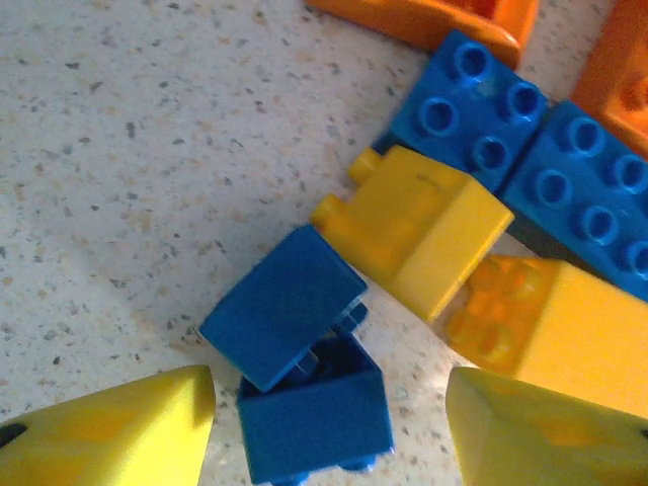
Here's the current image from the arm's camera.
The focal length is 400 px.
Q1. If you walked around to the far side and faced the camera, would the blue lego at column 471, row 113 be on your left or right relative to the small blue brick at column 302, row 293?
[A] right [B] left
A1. B

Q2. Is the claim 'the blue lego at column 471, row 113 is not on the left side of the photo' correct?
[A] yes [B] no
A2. A

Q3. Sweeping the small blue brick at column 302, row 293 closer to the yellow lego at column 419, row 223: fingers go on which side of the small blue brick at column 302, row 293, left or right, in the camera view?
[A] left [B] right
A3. A

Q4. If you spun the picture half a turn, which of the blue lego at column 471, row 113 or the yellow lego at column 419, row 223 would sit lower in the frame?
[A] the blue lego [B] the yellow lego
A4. A

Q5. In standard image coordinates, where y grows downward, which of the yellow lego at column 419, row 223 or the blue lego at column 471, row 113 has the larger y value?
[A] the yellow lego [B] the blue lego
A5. A

